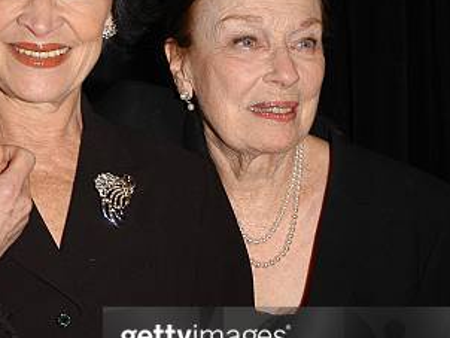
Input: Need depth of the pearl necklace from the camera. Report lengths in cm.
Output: 185 cm.
